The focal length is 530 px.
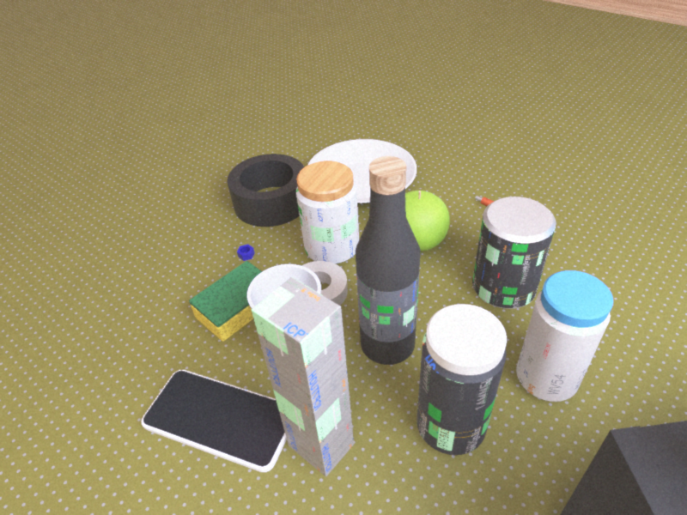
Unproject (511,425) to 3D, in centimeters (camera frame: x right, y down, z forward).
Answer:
(16.0, 16.0, 50.3)

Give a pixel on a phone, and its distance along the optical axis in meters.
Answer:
[218, 420], 0.516 meters

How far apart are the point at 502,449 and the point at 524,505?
0.166 feet

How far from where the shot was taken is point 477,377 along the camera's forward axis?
0.398 metres

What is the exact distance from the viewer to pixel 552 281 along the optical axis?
0.459 metres

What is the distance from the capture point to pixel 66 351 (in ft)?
1.963

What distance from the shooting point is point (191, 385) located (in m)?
0.546

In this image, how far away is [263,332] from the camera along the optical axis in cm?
37.3

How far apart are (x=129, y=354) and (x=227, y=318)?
0.120 metres

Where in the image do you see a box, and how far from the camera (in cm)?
(307, 371), 36.2 cm

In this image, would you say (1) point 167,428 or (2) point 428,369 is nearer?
(2) point 428,369

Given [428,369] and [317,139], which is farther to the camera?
[317,139]

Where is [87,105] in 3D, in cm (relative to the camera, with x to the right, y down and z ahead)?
(-50.3, -29.9, 103.6)

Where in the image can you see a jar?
[328, 211]

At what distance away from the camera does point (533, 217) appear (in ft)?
1.806

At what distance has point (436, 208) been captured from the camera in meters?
0.640

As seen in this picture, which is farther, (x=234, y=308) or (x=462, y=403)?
(x=234, y=308)

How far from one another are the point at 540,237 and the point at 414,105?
505 millimetres

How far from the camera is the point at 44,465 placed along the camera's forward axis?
1.644 ft

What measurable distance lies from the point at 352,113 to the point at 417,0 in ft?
1.943
